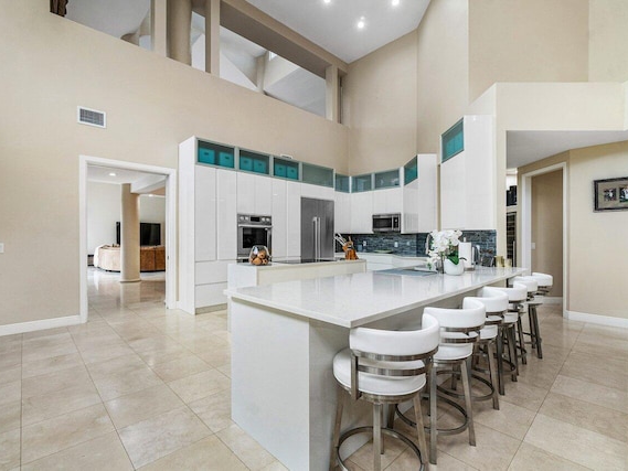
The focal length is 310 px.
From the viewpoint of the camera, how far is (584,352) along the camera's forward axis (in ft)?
11.5

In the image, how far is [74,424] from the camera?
77.5 inches

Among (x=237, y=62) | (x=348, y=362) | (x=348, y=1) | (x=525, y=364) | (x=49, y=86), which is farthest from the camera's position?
(x=237, y=62)

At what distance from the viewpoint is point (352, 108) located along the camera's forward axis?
8.12 m

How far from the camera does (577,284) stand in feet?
16.1

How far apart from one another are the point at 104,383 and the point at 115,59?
440cm

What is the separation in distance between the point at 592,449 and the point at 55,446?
3176 mm

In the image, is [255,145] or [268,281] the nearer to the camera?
[268,281]

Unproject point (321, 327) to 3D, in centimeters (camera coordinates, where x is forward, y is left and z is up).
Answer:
(161, -4, -48)

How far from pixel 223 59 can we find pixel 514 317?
9045 millimetres

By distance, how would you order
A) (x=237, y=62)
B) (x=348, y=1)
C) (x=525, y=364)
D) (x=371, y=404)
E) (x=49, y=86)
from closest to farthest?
1. (x=371, y=404)
2. (x=525, y=364)
3. (x=49, y=86)
4. (x=348, y=1)
5. (x=237, y=62)

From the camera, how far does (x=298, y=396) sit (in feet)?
5.24

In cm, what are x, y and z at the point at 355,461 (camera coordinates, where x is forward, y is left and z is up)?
(172, -23, -126)

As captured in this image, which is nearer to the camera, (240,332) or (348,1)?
(240,332)

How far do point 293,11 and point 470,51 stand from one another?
12.0ft

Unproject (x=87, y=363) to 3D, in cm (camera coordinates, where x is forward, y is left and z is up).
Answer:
(290, 218, -123)

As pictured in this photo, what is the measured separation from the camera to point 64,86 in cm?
399

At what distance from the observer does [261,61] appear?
8.90m

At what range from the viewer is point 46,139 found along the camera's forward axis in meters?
3.88

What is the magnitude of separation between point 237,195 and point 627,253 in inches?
231

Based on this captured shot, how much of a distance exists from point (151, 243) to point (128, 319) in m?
8.76

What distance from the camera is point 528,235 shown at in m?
6.01

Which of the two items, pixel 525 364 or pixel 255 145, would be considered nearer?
pixel 525 364
